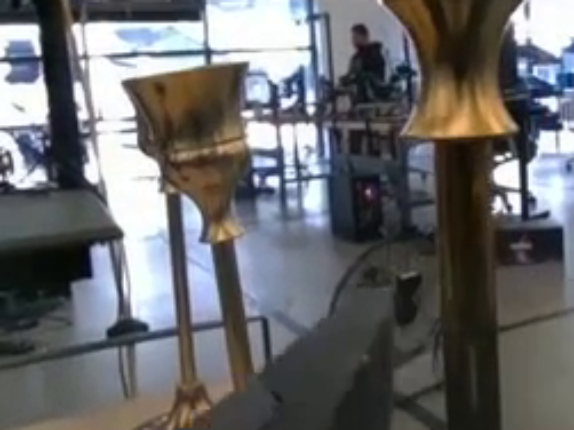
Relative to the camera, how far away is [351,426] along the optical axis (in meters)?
0.07

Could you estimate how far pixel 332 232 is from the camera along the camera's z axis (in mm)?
5076

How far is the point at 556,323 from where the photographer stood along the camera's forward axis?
3199 mm

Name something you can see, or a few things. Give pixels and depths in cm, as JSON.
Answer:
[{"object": "gold candle stick holder", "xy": [447, 113], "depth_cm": 7.2}]

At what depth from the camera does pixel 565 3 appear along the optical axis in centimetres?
488.7

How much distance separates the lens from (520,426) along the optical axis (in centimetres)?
240.4

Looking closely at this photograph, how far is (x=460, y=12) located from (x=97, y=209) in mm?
1060

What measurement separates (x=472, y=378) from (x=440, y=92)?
0.100 ft

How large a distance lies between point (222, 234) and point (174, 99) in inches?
1.44

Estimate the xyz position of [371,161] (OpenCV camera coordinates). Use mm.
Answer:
(566, -352, 4822)

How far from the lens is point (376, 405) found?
0.278 feet

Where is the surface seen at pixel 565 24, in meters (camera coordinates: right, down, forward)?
(1.951, -1.340, 4.897)

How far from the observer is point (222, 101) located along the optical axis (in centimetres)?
19.1

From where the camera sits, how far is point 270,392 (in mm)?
72
